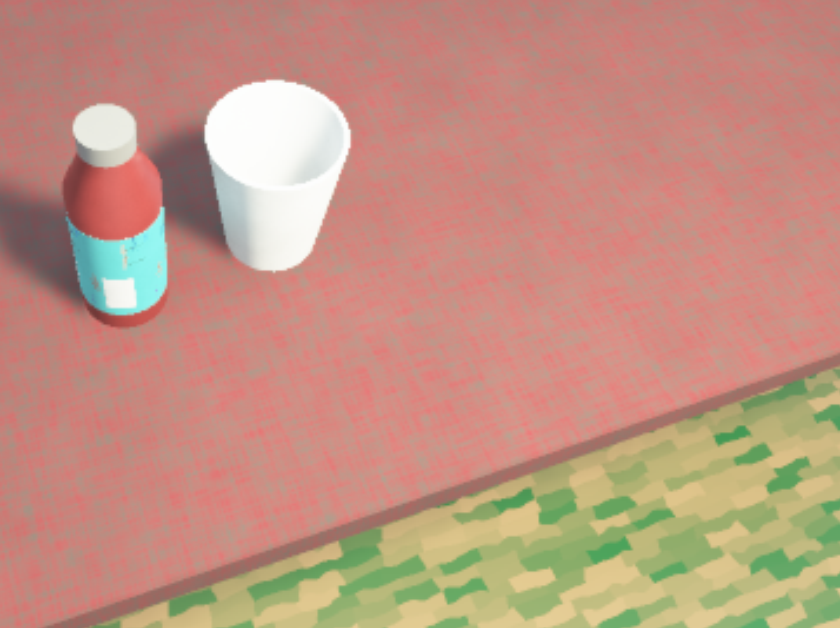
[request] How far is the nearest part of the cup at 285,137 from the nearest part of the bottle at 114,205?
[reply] ~3 centimeters
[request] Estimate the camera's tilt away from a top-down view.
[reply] ~33 degrees
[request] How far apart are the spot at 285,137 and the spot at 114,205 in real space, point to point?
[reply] ~15 centimeters
